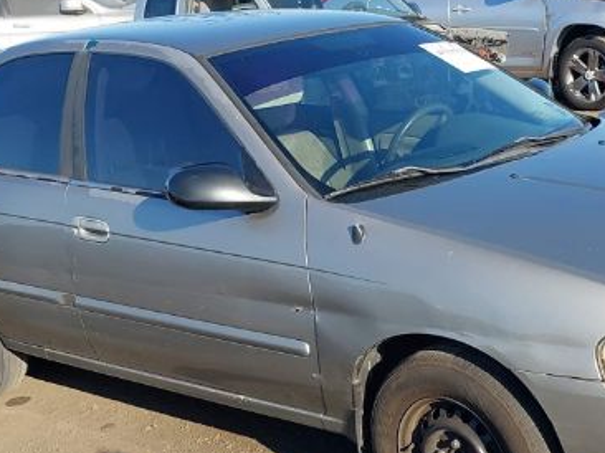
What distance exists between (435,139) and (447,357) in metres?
1.05

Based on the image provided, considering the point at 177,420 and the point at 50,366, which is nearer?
the point at 177,420

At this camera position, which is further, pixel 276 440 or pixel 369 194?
pixel 276 440

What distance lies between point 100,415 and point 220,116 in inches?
69.5

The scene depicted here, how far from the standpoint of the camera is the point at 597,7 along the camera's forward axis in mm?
10813

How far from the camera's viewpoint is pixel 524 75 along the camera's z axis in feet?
37.4

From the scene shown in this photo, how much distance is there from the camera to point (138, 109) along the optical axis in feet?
14.4

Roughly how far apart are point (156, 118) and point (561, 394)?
1.98 m

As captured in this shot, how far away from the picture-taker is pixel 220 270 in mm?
3926

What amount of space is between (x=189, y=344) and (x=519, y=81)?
1.84 m

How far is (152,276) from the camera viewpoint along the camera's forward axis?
4177 millimetres

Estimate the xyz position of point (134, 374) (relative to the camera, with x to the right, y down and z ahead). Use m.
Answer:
(-0.67, 0.60, 4.53)

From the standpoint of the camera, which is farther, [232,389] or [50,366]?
[50,366]

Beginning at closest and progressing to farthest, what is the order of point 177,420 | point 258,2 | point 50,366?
point 177,420
point 50,366
point 258,2

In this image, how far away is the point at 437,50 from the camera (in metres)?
4.63

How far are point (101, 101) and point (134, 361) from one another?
103cm

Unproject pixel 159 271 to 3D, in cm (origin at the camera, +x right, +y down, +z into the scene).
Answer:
(-52, 17, 414)

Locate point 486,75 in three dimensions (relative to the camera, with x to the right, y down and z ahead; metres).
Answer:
(0.77, -0.63, 4.64)

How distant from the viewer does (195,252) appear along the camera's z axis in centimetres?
400

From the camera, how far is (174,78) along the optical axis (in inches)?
167

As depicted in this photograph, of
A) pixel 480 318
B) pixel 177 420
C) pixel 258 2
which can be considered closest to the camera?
pixel 480 318

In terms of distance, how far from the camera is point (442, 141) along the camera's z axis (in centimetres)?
407

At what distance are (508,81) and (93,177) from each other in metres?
1.74
